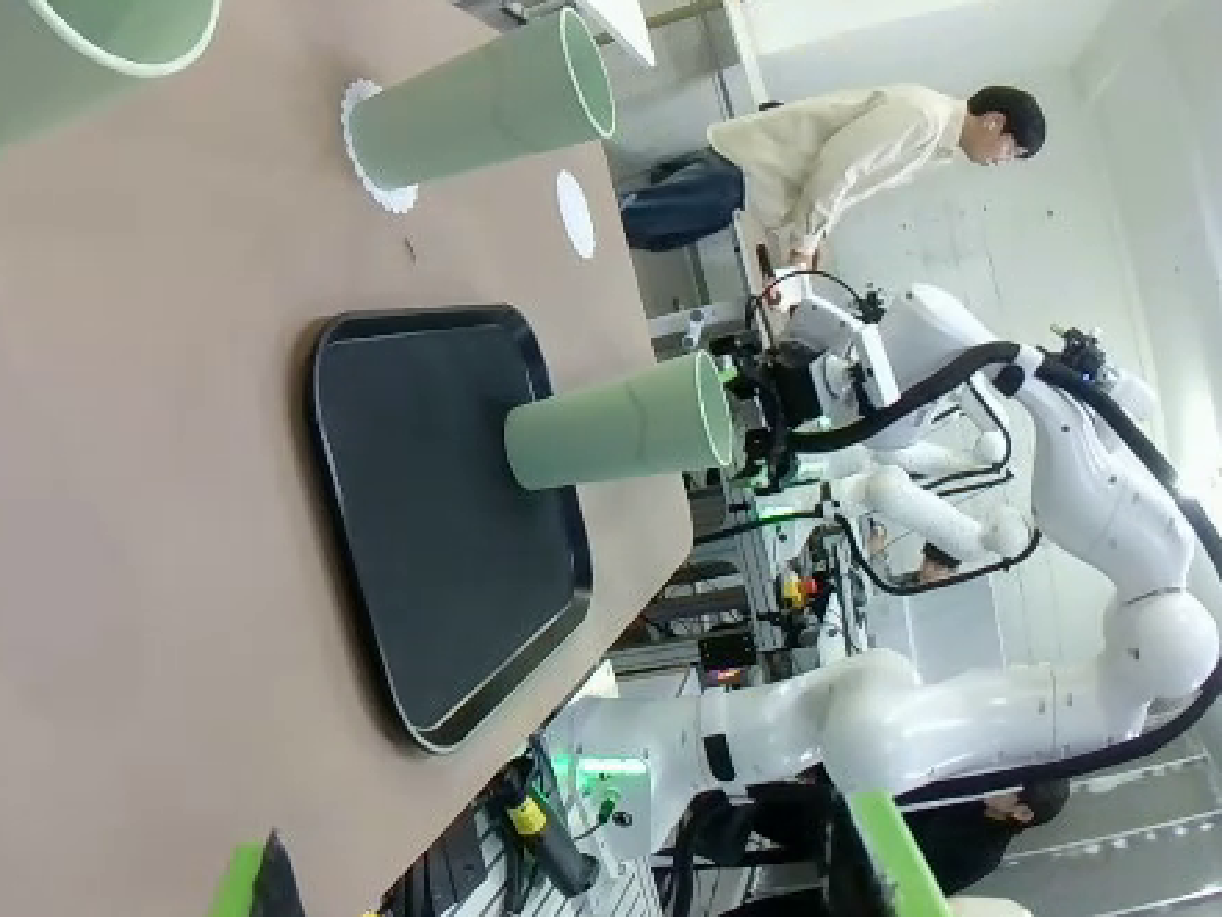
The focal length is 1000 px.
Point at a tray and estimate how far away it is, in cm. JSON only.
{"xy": [464, 563], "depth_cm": 65.8}
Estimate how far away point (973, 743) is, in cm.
93.6
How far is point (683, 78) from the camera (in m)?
4.04
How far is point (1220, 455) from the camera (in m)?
3.45
